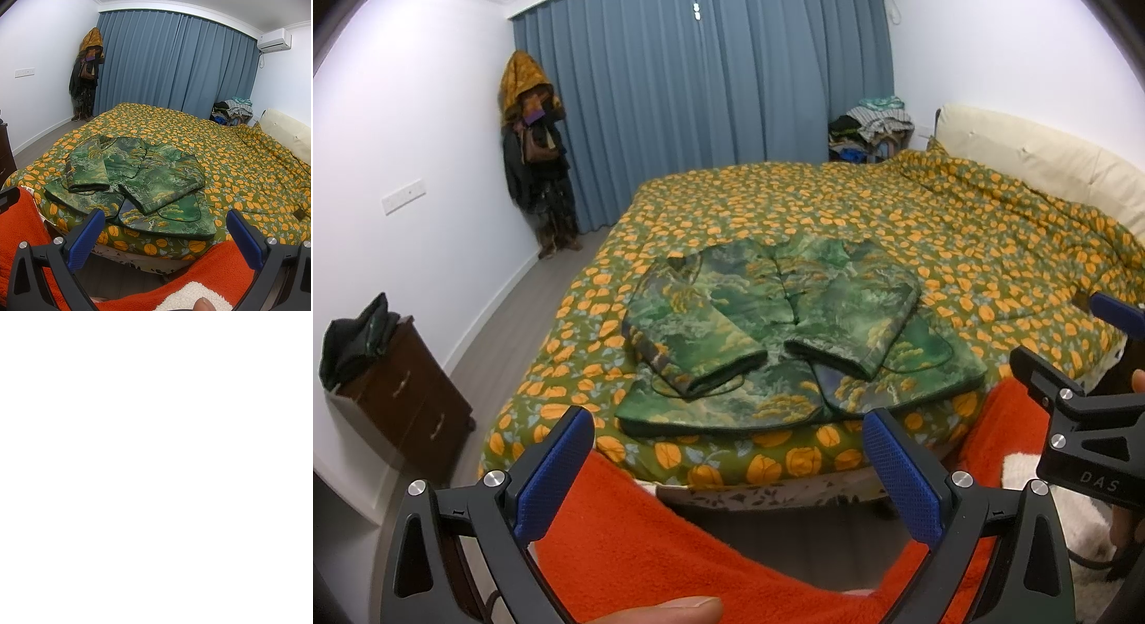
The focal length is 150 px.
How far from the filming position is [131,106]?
1.737 m

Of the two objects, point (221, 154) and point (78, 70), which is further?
point (78, 70)

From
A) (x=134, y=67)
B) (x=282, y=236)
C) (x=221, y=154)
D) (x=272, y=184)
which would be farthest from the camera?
(x=134, y=67)

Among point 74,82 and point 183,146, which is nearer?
point 183,146

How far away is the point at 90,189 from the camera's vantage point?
0.442 meters

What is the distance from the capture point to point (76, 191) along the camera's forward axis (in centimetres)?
42.1

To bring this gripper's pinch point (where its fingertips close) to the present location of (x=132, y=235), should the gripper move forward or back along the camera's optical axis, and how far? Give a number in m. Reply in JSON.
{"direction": "forward", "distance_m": 0.230}

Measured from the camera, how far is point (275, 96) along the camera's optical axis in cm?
152.1

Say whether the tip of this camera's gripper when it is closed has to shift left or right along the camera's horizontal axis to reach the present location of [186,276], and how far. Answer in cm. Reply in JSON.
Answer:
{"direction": "right", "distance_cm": 5.9}

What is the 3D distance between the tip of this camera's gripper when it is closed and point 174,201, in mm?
363

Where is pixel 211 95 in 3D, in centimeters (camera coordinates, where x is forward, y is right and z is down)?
(238.4, 98.1, -110.3)

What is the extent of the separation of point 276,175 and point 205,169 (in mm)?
644

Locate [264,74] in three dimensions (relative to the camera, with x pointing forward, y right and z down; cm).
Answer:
(178.6, 187.9, -149.2)

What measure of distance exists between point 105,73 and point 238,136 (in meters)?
2.579

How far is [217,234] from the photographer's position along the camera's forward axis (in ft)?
1.253

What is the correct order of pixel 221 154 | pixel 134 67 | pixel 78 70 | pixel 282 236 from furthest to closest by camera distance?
pixel 134 67, pixel 78 70, pixel 221 154, pixel 282 236

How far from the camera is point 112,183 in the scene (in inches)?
19.82

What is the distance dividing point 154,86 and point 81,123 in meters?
1.500

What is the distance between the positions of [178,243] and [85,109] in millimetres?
2875

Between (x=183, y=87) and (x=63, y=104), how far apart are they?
2.177 m

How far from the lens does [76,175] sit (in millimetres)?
463

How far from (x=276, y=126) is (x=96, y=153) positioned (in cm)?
181.5

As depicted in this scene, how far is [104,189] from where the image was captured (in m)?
0.466

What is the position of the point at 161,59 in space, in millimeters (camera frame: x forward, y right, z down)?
(2227, 75, -1725)

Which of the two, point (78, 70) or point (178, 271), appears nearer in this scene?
point (178, 271)

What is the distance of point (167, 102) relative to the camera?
2.586 m

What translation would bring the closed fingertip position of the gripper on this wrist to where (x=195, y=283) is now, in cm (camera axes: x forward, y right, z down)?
(7.3, 6.6, 20.5)
